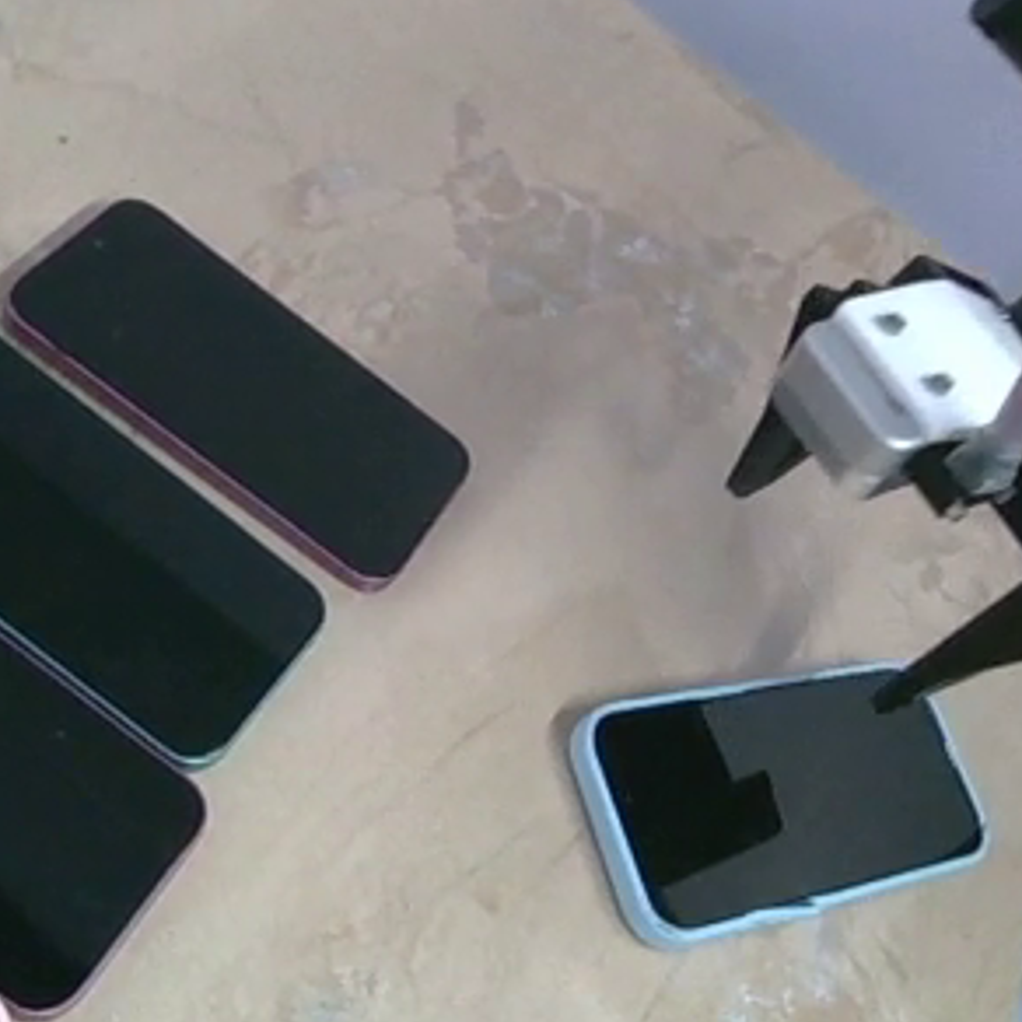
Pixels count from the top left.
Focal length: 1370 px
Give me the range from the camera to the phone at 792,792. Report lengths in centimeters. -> 44.6 centimeters.
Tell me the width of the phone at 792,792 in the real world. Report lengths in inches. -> 3.1 inches.
